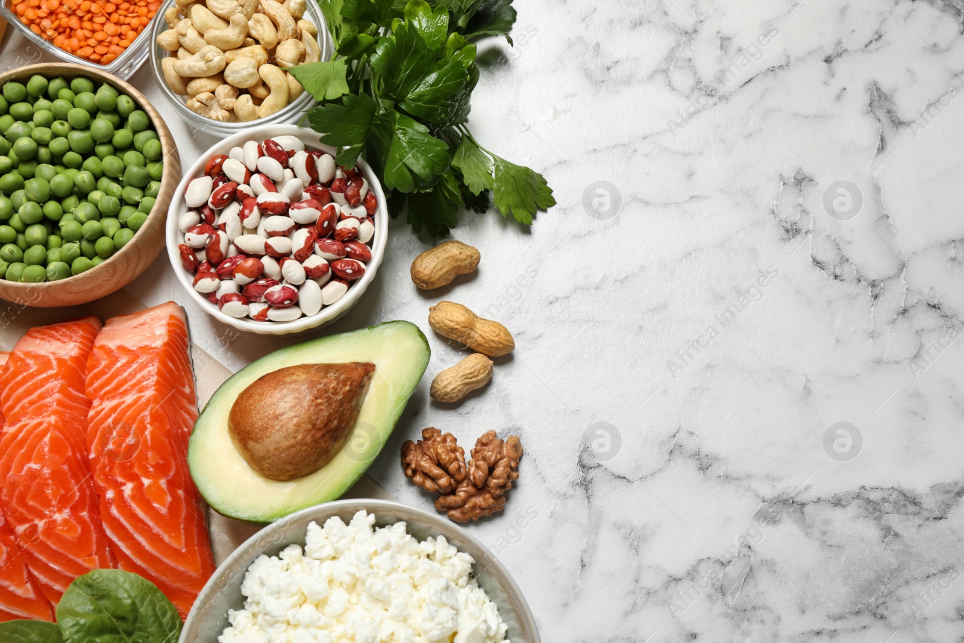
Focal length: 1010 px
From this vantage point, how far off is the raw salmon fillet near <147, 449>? Roughly 403 mm.
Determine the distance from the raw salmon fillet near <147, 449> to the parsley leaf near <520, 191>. Roughly 186 mm.
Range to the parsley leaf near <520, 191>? Roughly 434 mm.
